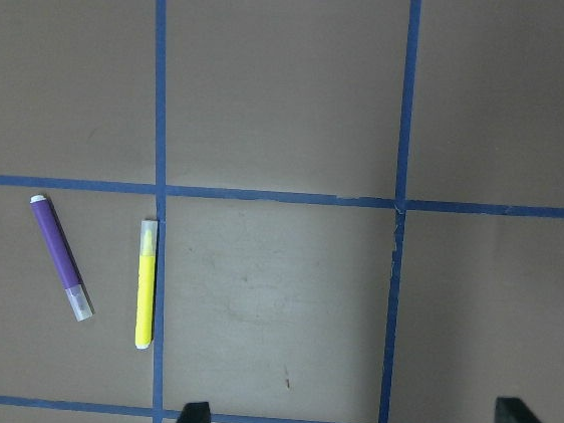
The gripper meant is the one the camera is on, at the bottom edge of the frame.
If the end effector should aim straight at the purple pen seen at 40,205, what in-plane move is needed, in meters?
0.289 left, 0.060 up
